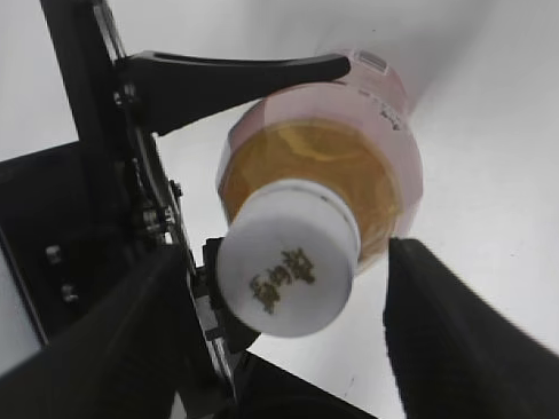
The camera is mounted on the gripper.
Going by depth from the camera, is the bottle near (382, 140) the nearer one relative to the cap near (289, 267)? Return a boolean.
False

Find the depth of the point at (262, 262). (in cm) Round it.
13

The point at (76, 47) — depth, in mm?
187

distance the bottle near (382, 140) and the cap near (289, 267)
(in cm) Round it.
6

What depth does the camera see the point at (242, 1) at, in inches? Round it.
13

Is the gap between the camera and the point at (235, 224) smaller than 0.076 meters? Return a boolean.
False

